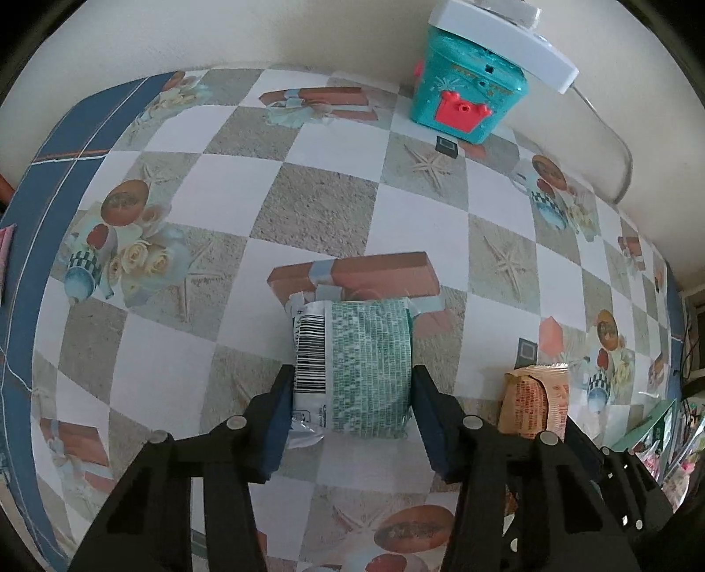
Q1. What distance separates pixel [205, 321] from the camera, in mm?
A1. It's roughly 130 mm from the lens.

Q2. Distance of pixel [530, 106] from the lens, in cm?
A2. Looks like 17.9 cm.

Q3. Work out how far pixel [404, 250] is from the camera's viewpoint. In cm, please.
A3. Maybe 15.6 cm.

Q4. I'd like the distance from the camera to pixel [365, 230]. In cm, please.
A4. Close to 15.6 cm.

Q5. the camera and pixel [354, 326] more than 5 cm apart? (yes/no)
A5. yes

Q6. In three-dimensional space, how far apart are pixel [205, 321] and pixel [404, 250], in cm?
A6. I get 12.0 cm.

